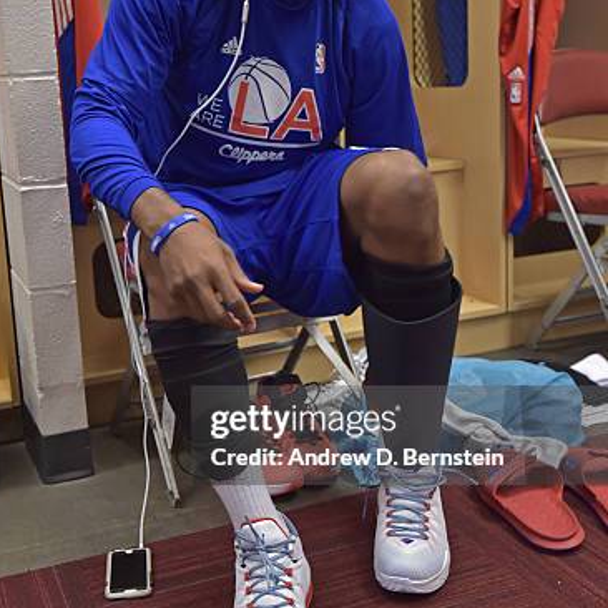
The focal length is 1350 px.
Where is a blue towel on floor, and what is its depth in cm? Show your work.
Position in the image: (519, 397)
Opposite edges: (451, 372), (580, 419)
Size in the image = sqrt((580 - 451)**2 + (419 - 372)**2) = 137 px
True size ~ 25.4 cm
Distance = focal length * true size / size in the image = 1350 * 25.4 / 137 = 250.3 cm
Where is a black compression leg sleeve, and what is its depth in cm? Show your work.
Position in the image: (201, 391)
Opposite edges: (186, 319), (221, 480)
Size in the image = sqrt((221 - 186)**2 + (480 - 319)**2) = 165 px
True size ~ 23.3 cm
Distance = focal length * true size / size in the image = 1350 * 23.3 / 165 = 190.6 cm
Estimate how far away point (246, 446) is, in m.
1.923
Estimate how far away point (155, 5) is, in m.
1.960
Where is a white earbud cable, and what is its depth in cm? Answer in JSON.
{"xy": [158, 168], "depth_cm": 205.1}
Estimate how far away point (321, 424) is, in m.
2.504
